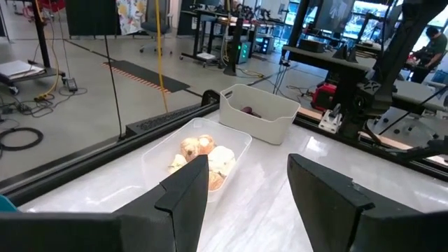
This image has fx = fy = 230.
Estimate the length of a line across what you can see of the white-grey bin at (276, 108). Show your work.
Actual size ≈ 18.4 cm
Edge pixels: (220, 101), (290, 125)
Apparent size = √((290 - 220)² + (125 - 101)²) = 74 px
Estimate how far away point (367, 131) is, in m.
0.640
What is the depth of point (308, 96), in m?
3.629
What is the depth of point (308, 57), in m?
1.215
